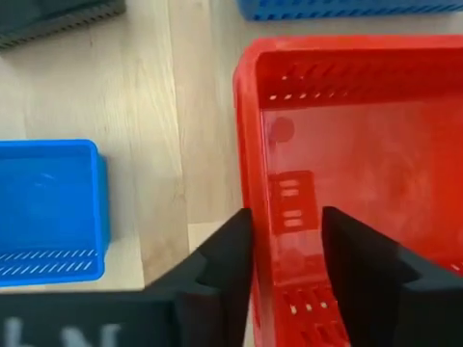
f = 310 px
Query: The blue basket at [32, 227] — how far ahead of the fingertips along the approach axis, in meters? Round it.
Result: That'd be 0.16 m.
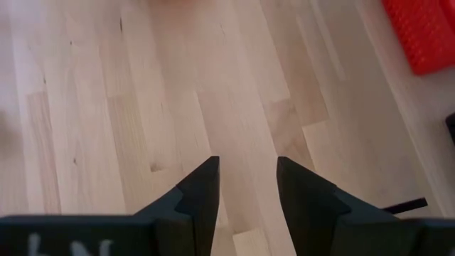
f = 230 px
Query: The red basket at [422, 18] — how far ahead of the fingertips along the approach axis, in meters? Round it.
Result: That'd be 0.10 m.
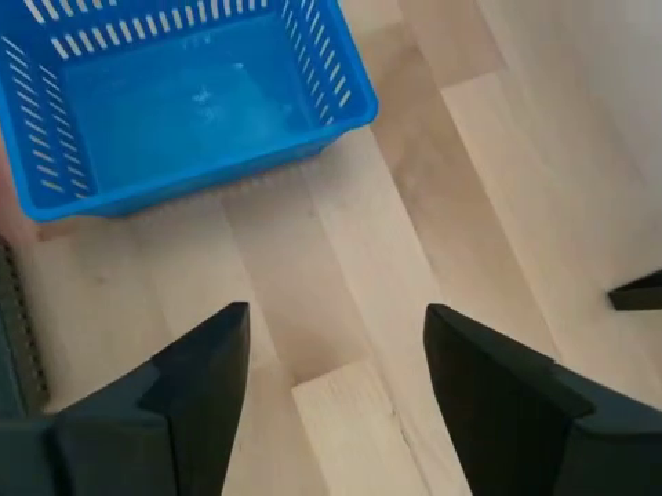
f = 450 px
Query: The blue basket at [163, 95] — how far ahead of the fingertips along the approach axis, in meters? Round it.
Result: That'd be 0.16 m.
